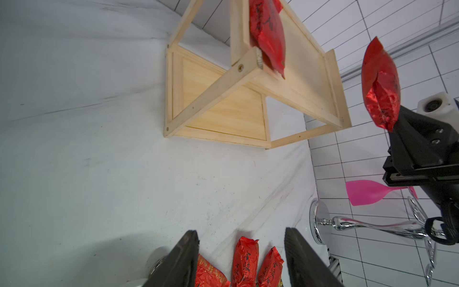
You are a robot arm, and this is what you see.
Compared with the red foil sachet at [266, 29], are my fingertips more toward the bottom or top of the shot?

The fingertips are nearer the bottom of the shot than the red foil sachet at [266, 29].

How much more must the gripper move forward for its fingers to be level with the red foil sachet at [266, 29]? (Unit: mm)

Estimated 124 mm.

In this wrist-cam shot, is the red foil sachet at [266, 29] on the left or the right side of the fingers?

Right, judging by the image.

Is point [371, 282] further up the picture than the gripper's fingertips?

No.

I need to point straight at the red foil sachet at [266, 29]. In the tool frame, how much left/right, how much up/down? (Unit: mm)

Move the gripper 28 mm right and 111 mm up.

